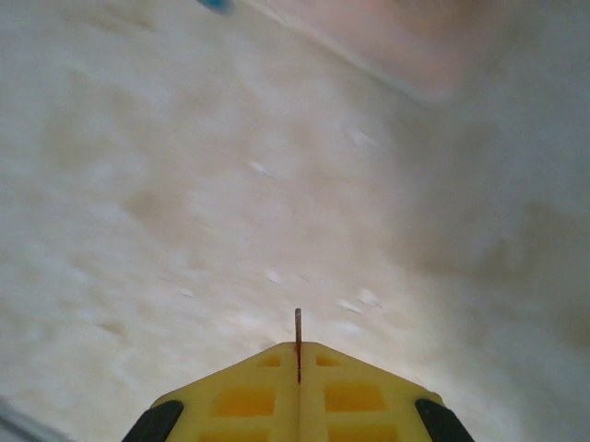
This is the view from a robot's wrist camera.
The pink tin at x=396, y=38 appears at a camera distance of 6 in.
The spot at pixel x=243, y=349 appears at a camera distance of 7 in.
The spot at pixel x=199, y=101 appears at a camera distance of 8 in.
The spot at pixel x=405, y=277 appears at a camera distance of 6 in.
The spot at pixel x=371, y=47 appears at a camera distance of 6 in.
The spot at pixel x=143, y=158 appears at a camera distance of 8 in.
